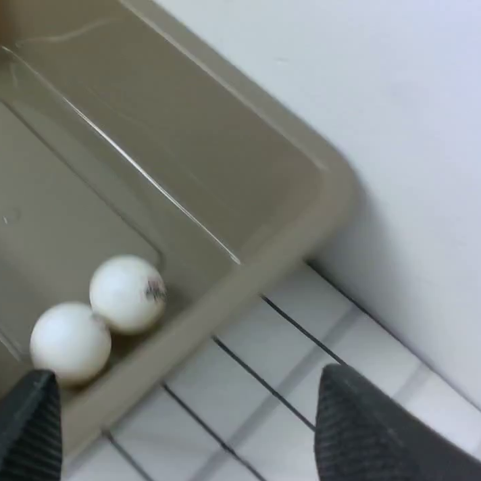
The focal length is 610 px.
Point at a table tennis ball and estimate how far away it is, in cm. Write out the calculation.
Location: (128, 286)
Endpoints: (101, 264), (154, 321)
Apparent size = sqrt((154 - 101)^2 + (321 - 264)^2) = 78 px
Real size ≈ 4.1 cm
Distance = focal length * real size / apparent size = 610 * 4.1 / 78 = 32.1 cm
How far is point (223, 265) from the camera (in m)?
0.36
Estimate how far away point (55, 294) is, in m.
0.34
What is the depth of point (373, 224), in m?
0.31
